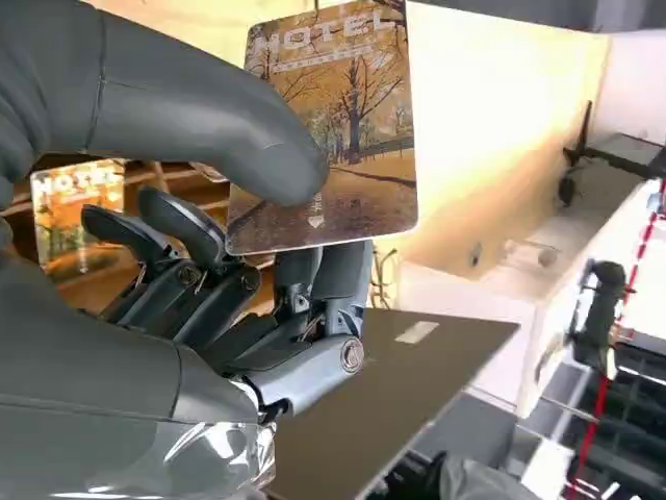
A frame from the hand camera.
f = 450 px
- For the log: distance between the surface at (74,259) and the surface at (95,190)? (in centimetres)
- 5.4 cm
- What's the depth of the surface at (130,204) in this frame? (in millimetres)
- That's 316 mm.
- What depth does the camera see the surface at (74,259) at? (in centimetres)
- 29.9 cm or so.
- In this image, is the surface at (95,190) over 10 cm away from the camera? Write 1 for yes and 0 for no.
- 1
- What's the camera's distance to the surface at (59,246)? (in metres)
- Close to 0.284 m.
